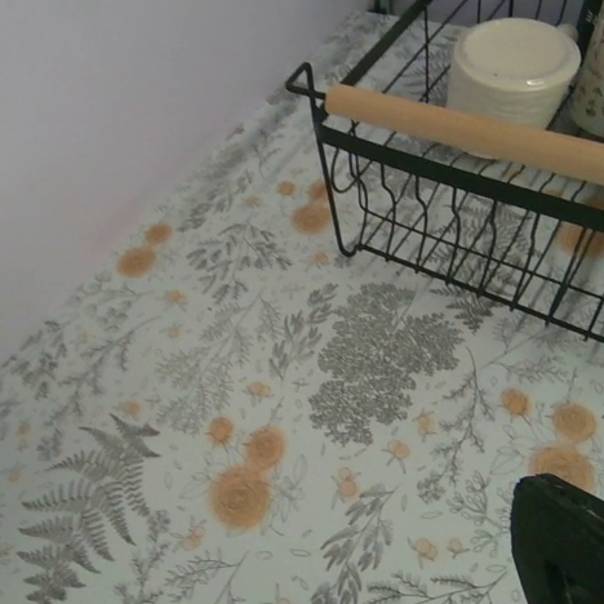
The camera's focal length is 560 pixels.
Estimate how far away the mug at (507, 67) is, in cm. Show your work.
Actual size: about 9.7 cm
Edges: (452, 58), (572, 79)
Size in pixels = sqrt((572 - 452)^2 + (79 - 58)^2) = 122 px
Distance from the camera = focal length * actual size / size in pixels = 560 * 9.7 / 122 = 44.5 cm
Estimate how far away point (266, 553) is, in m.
0.380
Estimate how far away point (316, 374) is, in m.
0.453
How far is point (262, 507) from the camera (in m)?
0.399
